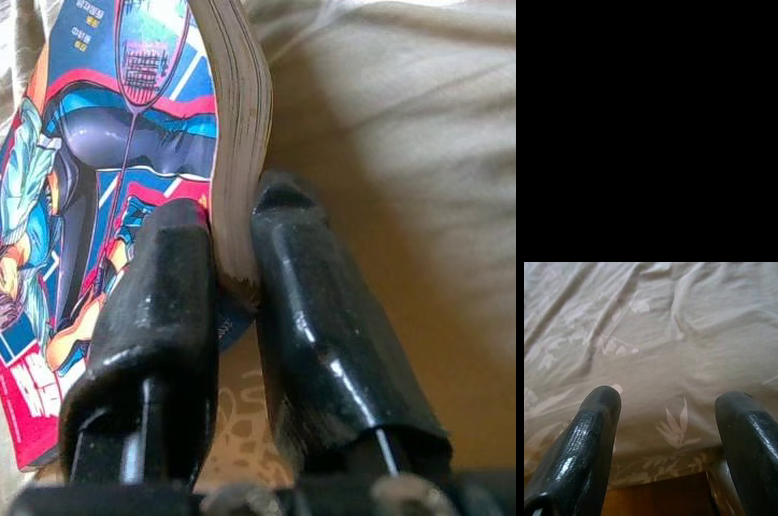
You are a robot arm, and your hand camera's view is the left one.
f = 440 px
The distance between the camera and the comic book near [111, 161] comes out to 6 inches.
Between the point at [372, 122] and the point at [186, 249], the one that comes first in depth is the point at [186, 249].
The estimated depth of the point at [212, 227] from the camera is 3 inches.
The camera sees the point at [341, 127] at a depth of 5 inches.
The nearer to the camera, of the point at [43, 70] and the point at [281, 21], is the point at [281, 21].
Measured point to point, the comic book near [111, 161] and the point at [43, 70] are 3 inches apart.
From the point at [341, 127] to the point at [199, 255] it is 3 inches.
